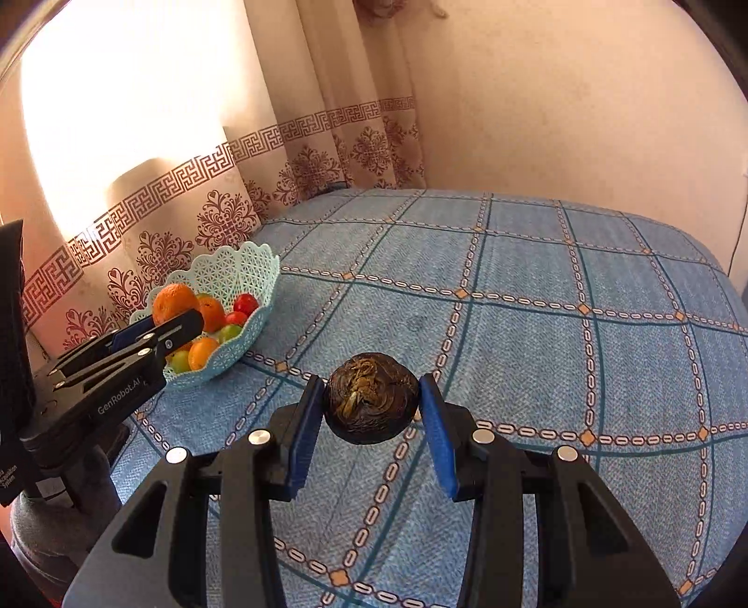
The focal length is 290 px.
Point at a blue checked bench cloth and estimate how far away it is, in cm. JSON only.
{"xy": [588, 328], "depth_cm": 20.7}
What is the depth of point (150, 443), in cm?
19.6
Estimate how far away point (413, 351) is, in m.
0.24
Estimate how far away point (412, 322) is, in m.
0.26
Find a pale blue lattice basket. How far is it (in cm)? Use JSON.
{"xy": [227, 273], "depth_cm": 34.4}
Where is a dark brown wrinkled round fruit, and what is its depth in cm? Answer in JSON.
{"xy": [372, 393], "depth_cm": 10.8}
